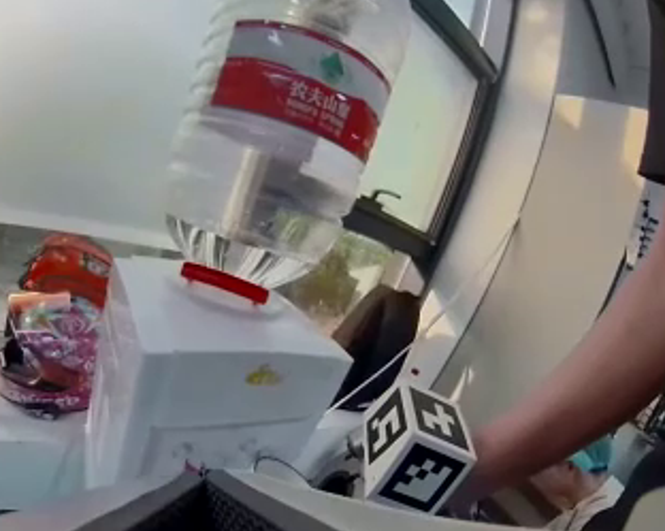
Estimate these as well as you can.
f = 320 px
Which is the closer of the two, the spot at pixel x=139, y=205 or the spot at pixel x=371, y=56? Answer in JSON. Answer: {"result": "spot at pixel x=371, y=56"}
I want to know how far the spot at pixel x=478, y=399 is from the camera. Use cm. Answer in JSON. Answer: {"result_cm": 127.4}
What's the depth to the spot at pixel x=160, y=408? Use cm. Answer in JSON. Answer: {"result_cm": 27.5}
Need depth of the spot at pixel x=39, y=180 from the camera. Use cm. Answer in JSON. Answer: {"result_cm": 56.7}
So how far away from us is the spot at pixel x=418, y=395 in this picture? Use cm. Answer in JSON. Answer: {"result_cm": 26.7}
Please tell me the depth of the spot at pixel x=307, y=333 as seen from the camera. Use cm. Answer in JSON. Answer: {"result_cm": 44.3}
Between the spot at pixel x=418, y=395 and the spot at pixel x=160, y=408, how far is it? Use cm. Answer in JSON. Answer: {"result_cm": 24.7}
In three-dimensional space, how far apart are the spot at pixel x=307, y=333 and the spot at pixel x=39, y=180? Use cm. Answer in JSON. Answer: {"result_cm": 74.7}
